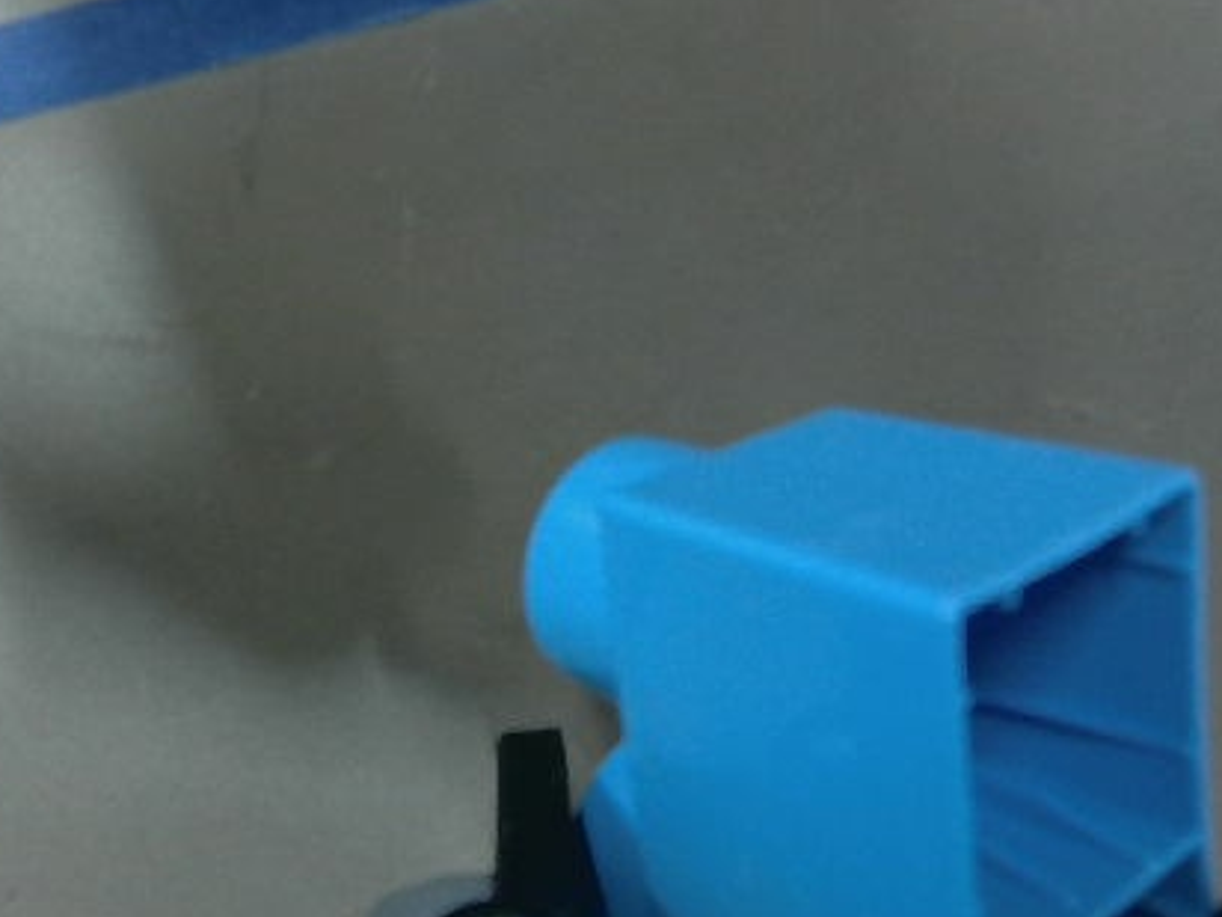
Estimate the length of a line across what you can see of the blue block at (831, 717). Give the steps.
Physical size: about 4.9 cm
Endpoints: (625, 724), (1203, 707)
Size in the image = sqrt((1203 - 625)^2 + (724 - 707)^2) = 578 px
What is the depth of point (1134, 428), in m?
0.18
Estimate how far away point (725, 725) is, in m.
0.11
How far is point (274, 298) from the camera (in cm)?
15.9
